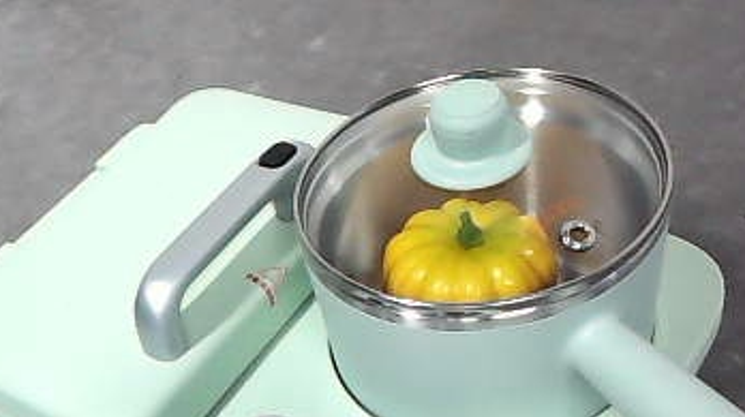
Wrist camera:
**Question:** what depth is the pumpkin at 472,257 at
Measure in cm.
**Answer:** 43.9 cm

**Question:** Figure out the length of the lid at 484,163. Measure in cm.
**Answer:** 15.4 cm

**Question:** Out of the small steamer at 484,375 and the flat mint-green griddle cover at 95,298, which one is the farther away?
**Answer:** the flat mint-green griddle cover

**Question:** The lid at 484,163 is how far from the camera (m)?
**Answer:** 0.394 m

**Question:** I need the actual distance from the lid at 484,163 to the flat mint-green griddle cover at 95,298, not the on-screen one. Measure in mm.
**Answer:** 219 mm

